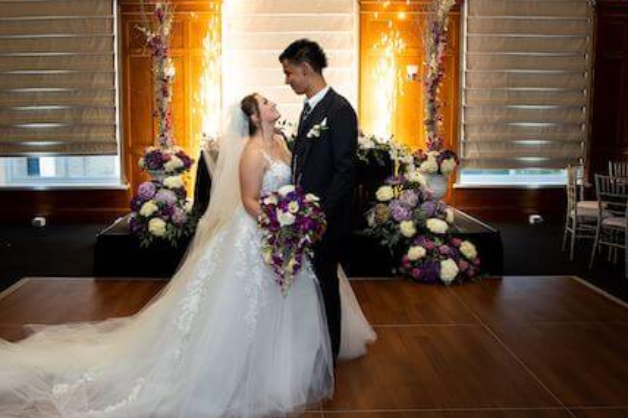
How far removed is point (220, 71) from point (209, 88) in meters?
0.28

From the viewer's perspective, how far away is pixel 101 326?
4.19 m

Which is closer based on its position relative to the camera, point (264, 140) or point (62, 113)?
point (264, 140)

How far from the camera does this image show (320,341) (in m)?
3.57

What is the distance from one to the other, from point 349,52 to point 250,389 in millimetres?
6456

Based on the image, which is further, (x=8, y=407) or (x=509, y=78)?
(x=509, y=78)

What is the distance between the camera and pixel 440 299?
5.43 meters

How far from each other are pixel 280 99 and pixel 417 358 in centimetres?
552

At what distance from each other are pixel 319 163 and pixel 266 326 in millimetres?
884

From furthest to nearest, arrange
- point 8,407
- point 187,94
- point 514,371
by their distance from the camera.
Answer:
1. point 187,94
2. point 514,371
3. point 8,407

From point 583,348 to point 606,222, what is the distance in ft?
8.82

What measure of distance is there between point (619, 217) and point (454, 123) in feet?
9.60

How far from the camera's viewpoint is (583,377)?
3.92m

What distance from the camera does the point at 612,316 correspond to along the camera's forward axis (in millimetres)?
5108

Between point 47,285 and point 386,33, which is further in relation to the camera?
point 386,33

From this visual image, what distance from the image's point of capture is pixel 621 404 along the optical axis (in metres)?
3.59

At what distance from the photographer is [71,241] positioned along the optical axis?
7916mm

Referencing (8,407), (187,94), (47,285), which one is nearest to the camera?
(8,407)

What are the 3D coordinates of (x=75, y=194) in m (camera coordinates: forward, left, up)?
(9.11, 3.22, 0.20)

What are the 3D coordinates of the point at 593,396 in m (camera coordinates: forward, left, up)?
(3.67, -1.44, -0.97)

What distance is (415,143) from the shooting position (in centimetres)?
930

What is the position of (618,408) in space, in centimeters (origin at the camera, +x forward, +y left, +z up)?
(353, -151, -99)

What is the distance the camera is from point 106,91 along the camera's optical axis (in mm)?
9034
